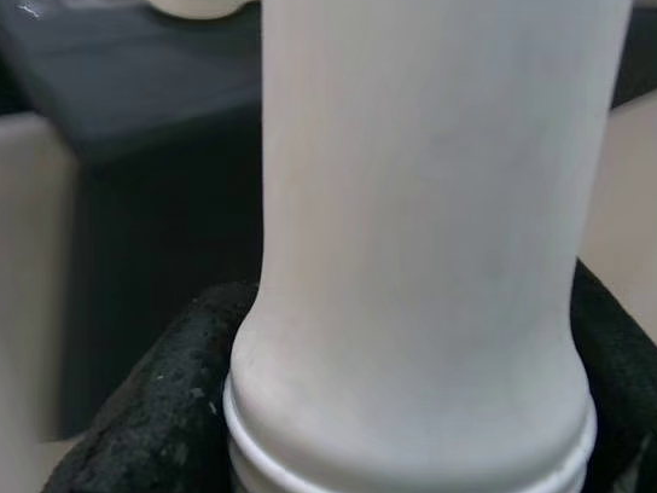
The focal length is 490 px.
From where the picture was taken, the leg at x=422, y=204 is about 2 inches away.
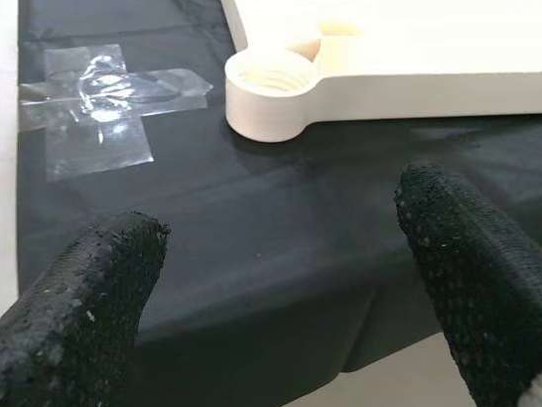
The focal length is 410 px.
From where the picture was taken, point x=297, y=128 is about 9 inches away.
